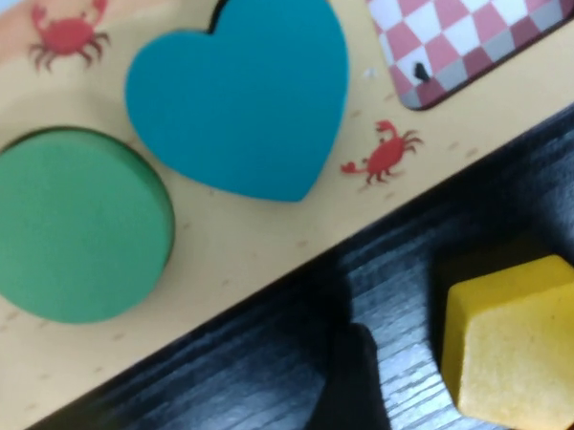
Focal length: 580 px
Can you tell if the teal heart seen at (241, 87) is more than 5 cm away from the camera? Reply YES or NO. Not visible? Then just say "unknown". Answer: YES
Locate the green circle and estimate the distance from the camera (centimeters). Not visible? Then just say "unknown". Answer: (72, 237), 9.9 cm
